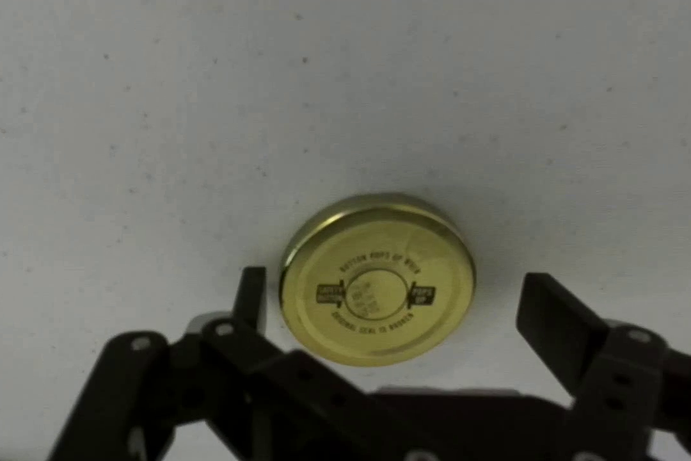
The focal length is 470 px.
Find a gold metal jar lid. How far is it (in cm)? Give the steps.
Location: (379, 267)
Endpoints: (280, 288), (474, 271)
Apparent size = sqrt((474 - 280)^2 + (288 - 271)^2) = 195 px
Actual size: about 6.4 cm
Distance from the camera = focal length * actual size / apparent size = 470 * 6.4 / 195 = 15.4 cm
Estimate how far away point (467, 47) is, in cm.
13.1
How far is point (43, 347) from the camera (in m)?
0.18
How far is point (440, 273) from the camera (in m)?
0.15
